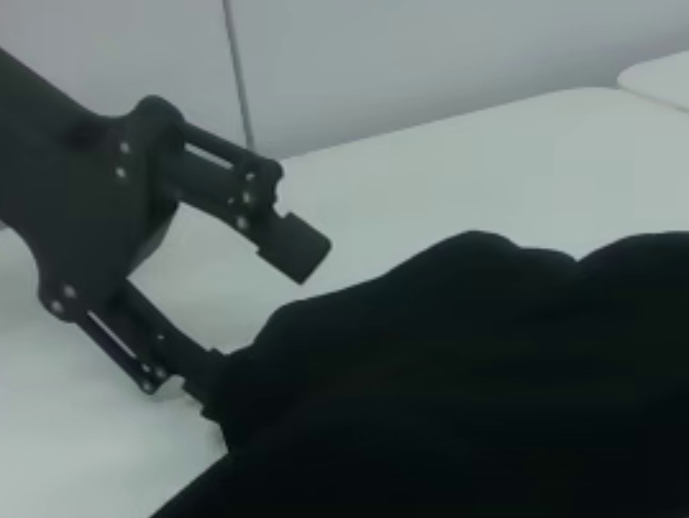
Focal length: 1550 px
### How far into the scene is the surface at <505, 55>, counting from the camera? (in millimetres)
Maybe 876 mm.

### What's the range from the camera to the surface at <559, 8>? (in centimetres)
I'd say 87.9 cm.

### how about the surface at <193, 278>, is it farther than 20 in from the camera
yes

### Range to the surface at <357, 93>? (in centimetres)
I'd estimate 85.1 cm.

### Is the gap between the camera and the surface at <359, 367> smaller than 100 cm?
yes

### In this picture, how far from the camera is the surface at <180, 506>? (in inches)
Somewhere near 18.2 in.

